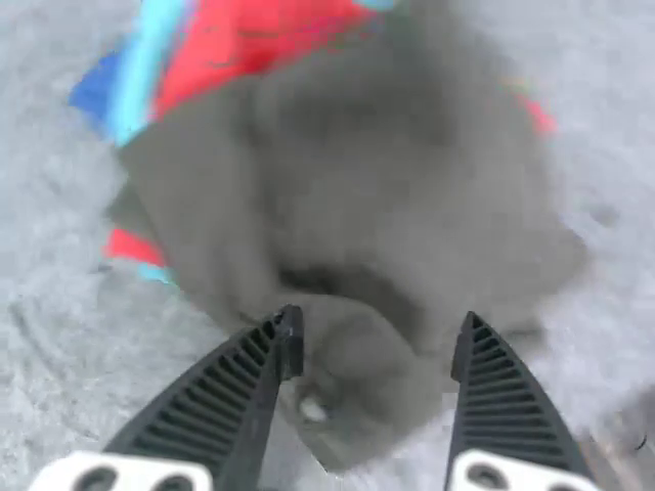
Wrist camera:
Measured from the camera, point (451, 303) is 7.6 inches away.
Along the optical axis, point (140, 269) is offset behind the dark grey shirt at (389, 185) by 2.7 inches.
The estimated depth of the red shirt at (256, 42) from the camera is 7.7 inches.
